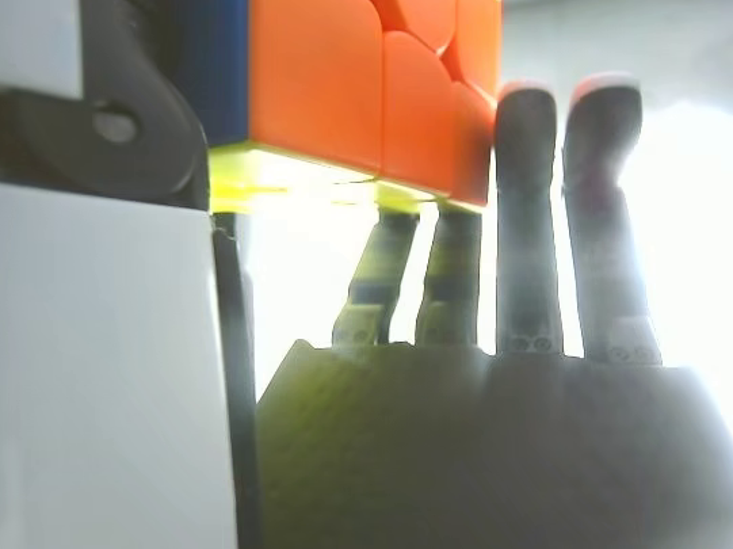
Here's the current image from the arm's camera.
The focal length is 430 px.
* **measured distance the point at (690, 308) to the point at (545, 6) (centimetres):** 30.3
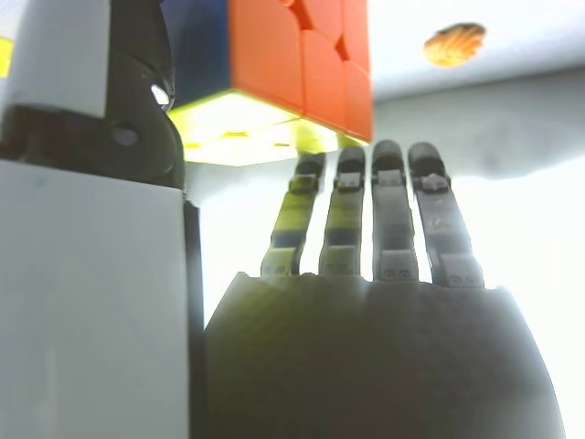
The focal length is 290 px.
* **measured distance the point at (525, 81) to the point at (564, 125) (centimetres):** 6.6
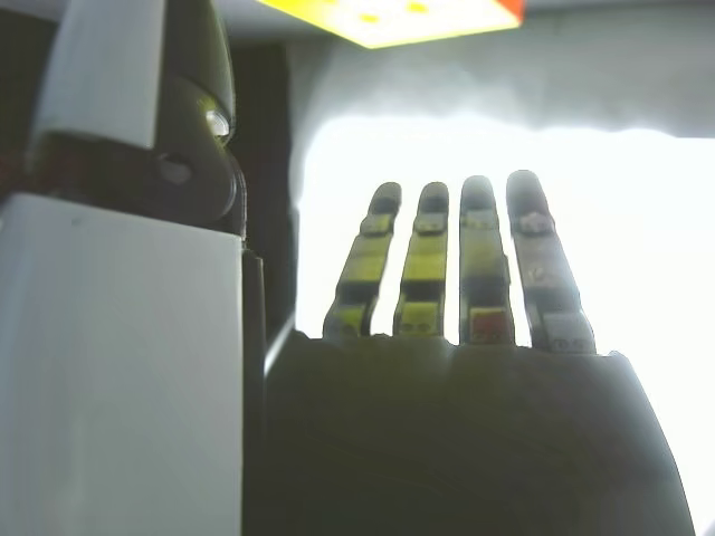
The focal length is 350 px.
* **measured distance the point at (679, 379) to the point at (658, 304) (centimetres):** 9.1
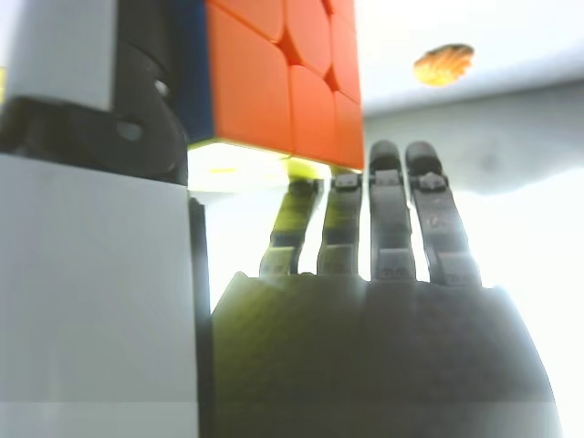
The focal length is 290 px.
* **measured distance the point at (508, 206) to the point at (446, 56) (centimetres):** 22.1
